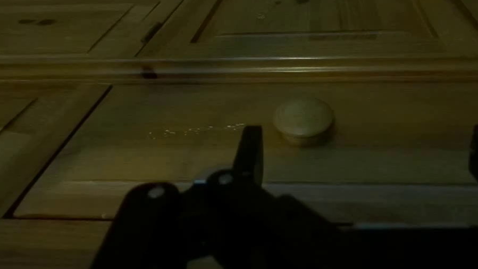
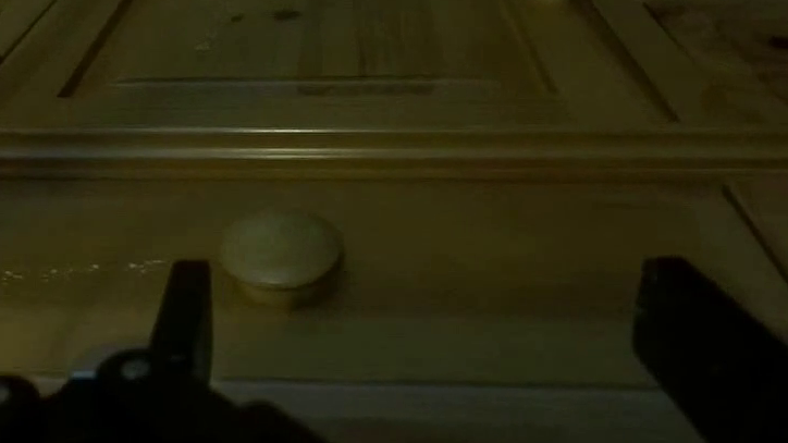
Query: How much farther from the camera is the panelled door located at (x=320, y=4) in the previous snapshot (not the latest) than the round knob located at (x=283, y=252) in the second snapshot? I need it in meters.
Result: 0.236 m
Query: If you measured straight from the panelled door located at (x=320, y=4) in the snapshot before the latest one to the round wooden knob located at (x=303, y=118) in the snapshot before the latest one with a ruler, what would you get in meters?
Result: Approx. 0.278 m
